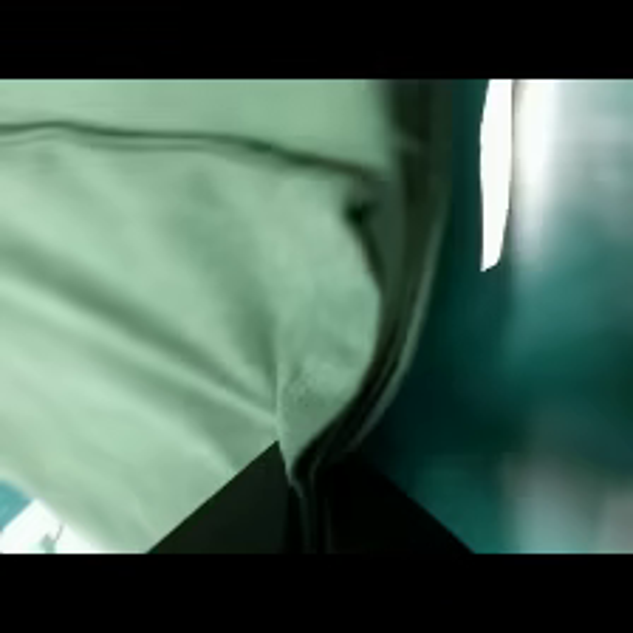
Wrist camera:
Answer this for the image: point column 244, row 481 closer to the camera than point column 207, row 529? Reply YES or NO. Answer: NO
Looking at this photo, what's the depth of point column 244, row 490? Round it. Reply in plain English. Answer: Point column 244, row 490 has a depth from the camera of 5 in.
Depth to point column 216, row 507, please. Round it. Reply in plain English. Answer: In camera coordinates, point column 216, row 507 has a depth of 5 in.
